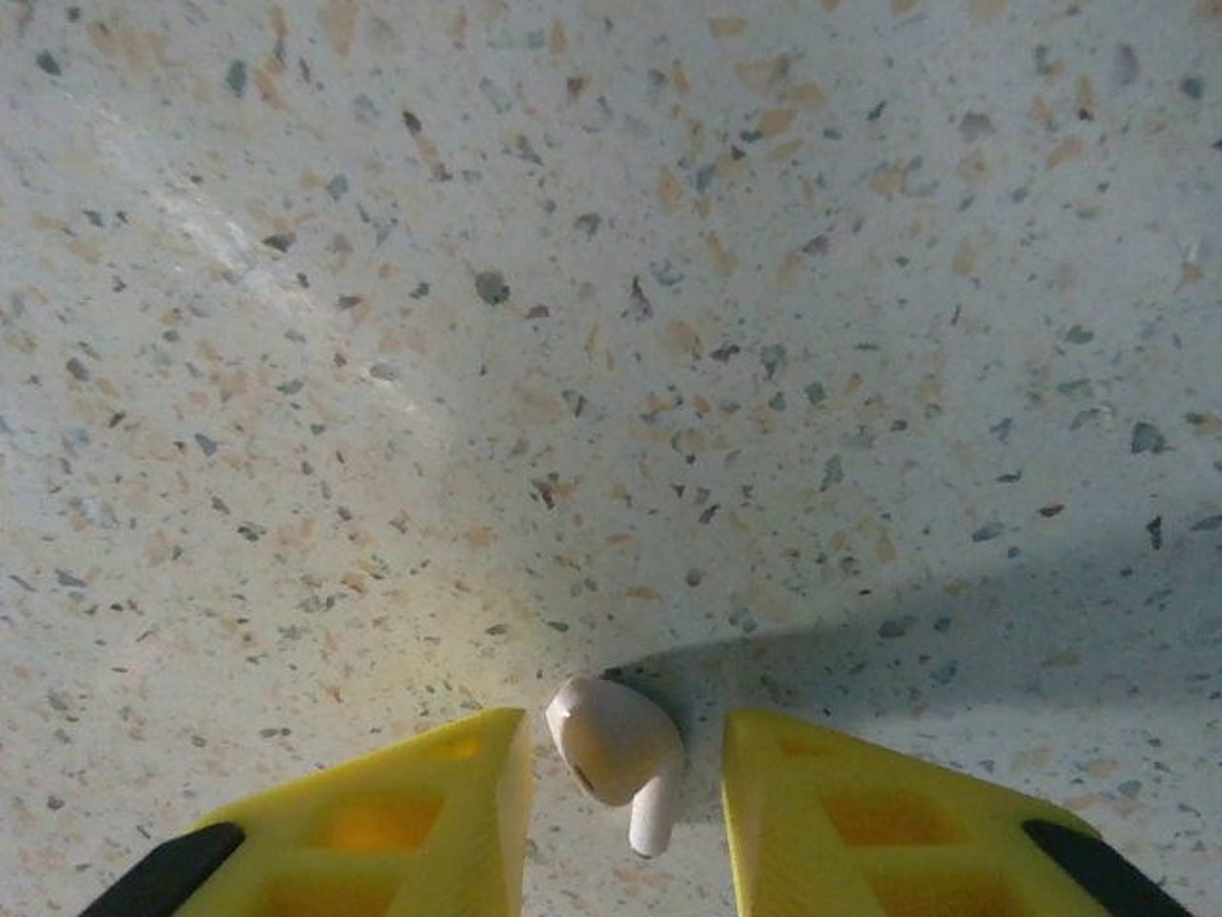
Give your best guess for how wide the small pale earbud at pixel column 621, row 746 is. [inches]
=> 0.6
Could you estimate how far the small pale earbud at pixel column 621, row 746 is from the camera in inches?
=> 3.7
